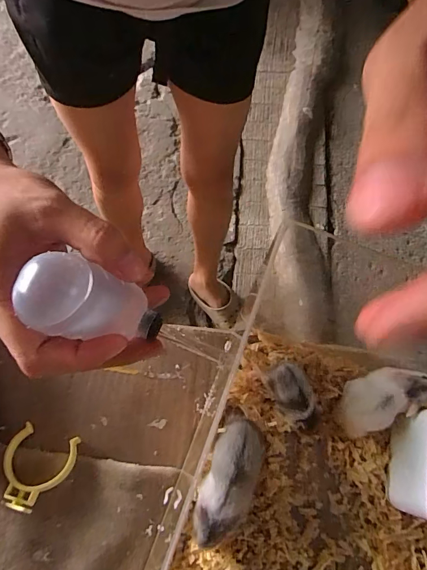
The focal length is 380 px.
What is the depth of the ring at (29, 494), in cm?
24.8
